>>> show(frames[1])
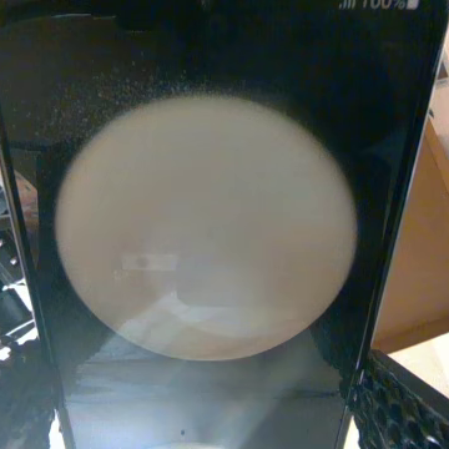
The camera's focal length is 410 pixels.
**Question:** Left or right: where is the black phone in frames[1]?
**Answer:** right

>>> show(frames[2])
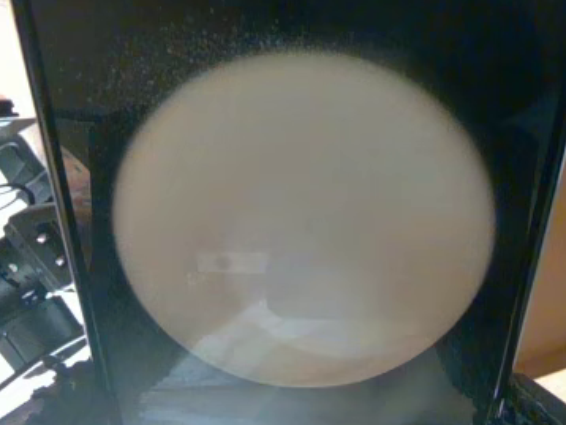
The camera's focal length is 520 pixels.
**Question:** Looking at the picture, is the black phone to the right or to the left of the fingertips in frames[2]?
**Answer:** right

